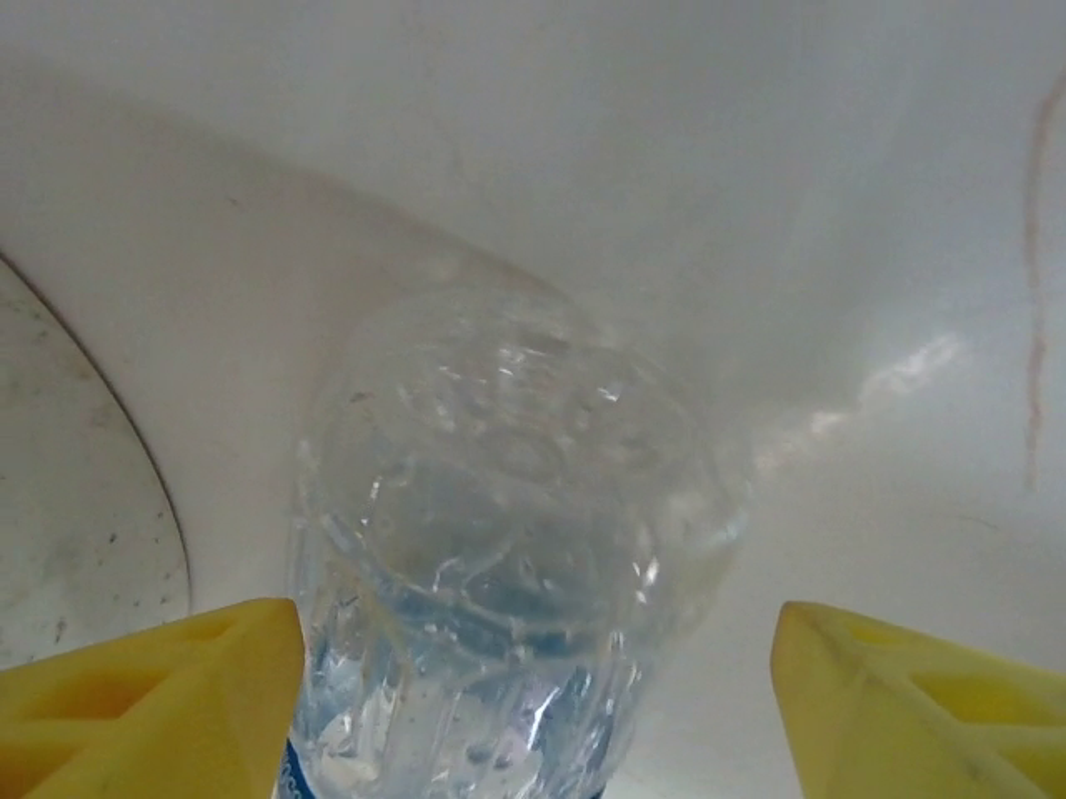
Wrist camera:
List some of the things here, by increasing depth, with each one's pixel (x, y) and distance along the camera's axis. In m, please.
clear plastic water bottle: [508, 521]; 0.134 m
round white plate: [92, 550]; 0.145 m

